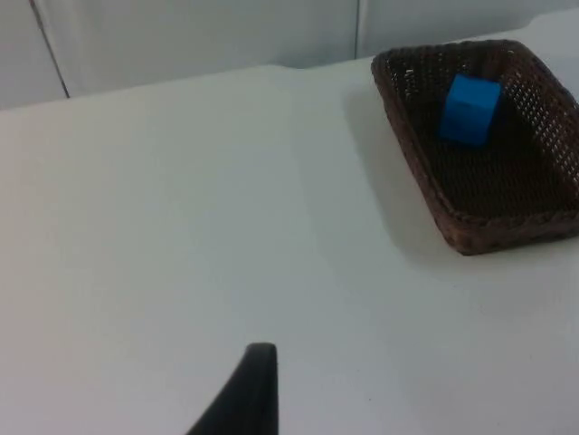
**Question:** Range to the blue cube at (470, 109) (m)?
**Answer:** 0.578 meters

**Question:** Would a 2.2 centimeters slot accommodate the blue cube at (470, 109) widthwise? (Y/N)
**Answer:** N

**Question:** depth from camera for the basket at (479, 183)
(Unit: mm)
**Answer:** 583 millimeters

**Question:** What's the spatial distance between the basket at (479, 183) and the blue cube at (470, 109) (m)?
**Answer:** 0.077 meters

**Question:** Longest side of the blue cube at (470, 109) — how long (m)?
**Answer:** 0.071 meters

